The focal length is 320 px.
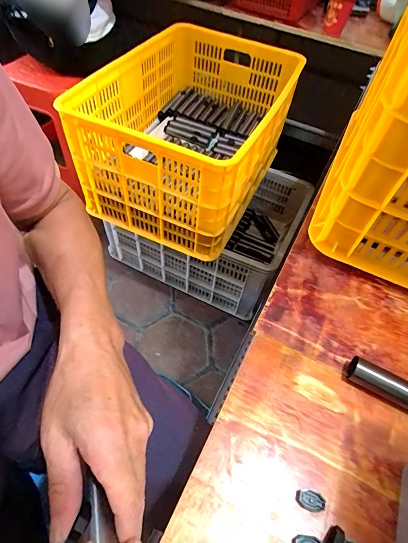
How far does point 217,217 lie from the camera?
710 millimetres

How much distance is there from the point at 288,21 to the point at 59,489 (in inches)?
42.62

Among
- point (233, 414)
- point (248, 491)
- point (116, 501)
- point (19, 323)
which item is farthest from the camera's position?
point (19, 323)

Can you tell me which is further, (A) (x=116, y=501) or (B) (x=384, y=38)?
(B) (x=384, y=38)

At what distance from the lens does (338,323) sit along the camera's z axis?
380 mm

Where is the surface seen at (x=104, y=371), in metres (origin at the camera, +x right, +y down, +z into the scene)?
(-0.079, 0.079, 0.254)

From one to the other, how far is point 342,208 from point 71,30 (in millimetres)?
947

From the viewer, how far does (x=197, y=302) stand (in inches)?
44.01

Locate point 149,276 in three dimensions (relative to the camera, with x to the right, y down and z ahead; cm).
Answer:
(-19.6, 1.8, 115.0)

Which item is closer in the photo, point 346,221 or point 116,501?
point 116,501

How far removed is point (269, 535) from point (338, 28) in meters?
1.122

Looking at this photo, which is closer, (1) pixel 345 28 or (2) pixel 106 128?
(2) pixel 106 128

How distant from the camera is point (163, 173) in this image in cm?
68.4

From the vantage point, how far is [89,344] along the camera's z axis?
0.267m

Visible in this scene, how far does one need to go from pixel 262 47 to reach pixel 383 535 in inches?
39.76

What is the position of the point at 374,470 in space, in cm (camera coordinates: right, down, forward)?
(15.5, 18.2, 29.3)

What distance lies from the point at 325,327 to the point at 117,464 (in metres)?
0.266

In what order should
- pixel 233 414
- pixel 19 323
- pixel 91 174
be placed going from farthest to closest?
1. pixel 91 174
2. pixel 19 323
3. pixel 233 414

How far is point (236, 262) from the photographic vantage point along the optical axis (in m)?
0.878

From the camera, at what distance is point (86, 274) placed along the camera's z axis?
0.324 metres

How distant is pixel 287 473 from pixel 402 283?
266mm

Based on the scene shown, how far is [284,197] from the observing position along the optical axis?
114.2cm

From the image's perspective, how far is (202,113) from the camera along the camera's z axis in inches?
42.22
